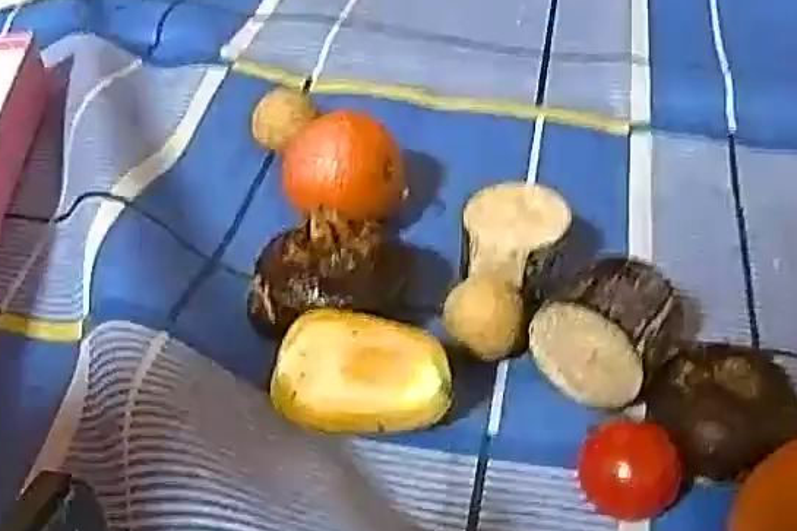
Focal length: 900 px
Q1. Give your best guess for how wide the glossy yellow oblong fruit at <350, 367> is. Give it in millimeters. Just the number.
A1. 30

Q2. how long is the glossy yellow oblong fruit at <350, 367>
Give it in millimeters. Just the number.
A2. 45

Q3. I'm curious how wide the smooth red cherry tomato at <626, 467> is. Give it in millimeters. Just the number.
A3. 26

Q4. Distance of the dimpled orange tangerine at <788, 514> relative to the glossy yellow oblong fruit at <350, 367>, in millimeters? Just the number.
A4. 113

